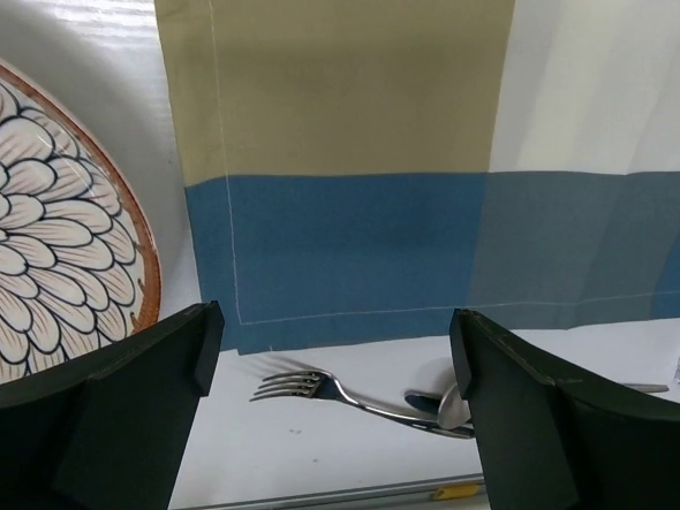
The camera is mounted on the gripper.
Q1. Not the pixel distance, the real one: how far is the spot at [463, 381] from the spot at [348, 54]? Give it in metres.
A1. Estimated: 0.145 m.

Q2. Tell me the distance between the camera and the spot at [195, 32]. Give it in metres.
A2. About 0.188 m from the camera.

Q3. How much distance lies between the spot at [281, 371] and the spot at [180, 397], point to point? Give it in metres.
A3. They're about 0.177 m apart.

